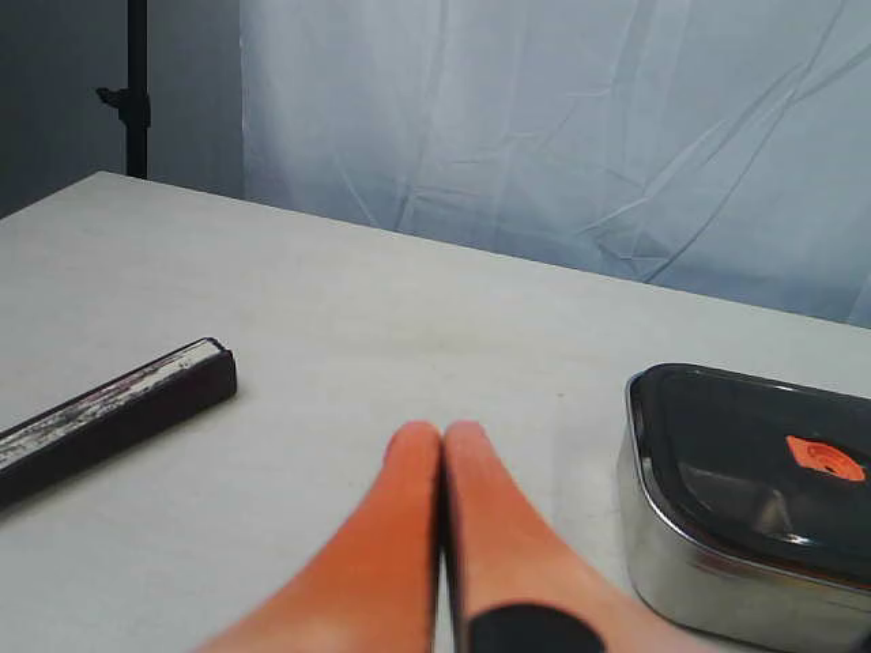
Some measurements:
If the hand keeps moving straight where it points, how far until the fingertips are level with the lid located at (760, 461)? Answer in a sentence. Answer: The lid located at (760, 461) lies ahead of the gripper tips, along the gripper axis, by 7.6 in.
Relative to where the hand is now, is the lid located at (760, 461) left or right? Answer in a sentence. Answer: Compared with the jaws, the lid located at (760, 461) is off to the right.
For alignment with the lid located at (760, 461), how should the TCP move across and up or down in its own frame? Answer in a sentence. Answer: The in-plane displacement from the gripper axis to the lid located at (760, 461) amounts to 6.5 in right and 5.1 in down.
